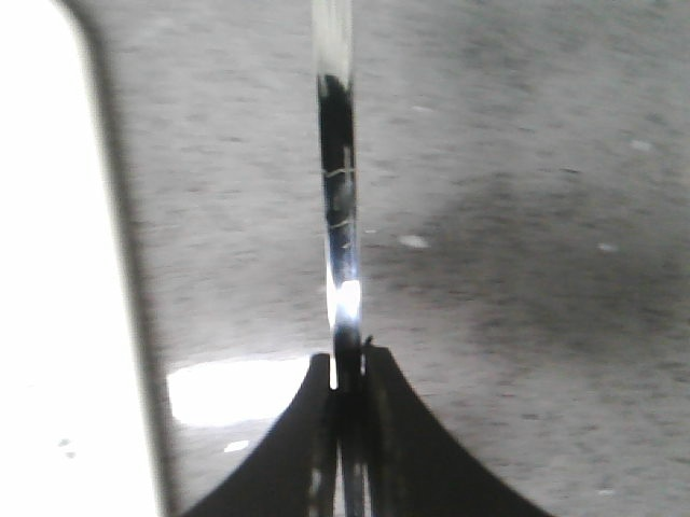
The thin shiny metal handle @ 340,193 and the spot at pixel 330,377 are 35 mm apart.
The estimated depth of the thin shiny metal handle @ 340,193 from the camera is 91 mm.
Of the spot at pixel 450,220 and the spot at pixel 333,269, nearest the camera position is the spot at pixel 333,269.
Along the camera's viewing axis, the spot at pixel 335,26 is 82 mm out.
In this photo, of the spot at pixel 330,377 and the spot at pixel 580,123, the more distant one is the spot at pixel 580,123.
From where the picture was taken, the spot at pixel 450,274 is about 196 mm away.
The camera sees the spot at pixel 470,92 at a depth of 193 mm.
